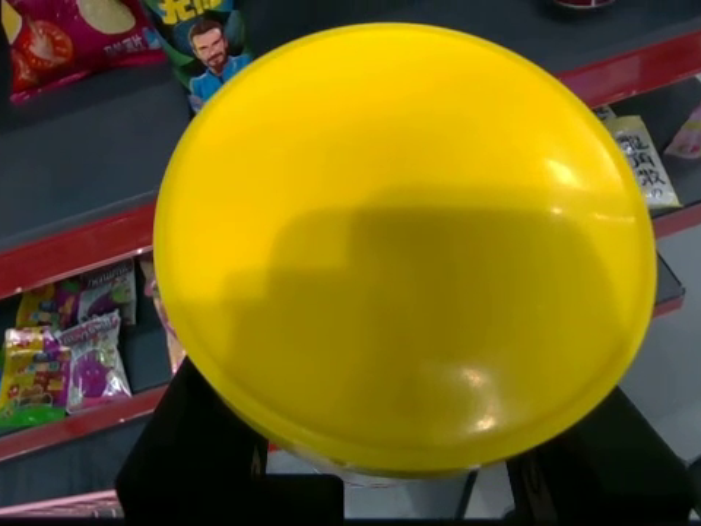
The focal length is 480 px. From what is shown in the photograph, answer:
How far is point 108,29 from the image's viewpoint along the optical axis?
0.429m

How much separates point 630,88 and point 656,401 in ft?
2.947

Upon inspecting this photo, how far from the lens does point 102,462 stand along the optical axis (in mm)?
1006

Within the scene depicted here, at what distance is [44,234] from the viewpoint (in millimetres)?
370

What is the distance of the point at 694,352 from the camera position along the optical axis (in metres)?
1.079

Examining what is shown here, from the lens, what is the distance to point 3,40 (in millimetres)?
498

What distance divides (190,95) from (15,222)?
177 millimetres

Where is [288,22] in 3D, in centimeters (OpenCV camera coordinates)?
(-5.9, -23.3, 46.2)

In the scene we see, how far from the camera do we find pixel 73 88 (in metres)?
0.462

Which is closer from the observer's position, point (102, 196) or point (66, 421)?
point (102, 196)

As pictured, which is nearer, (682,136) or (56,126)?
(56,126)

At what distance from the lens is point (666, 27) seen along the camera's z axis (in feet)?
1.323

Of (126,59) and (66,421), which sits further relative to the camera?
(66,421)

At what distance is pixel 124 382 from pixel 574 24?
2.430ft

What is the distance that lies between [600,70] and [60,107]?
1.606 feet

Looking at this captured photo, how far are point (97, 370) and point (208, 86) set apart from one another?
1.830ft

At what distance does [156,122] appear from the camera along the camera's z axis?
41.8cm

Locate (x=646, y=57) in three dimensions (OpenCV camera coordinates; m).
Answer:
(0.248, -0.172, 0.400)

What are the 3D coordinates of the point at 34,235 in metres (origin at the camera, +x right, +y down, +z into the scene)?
(-0.250, -0.021, 0.370)

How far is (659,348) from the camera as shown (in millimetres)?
1086

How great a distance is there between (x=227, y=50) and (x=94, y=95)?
7.46 inches
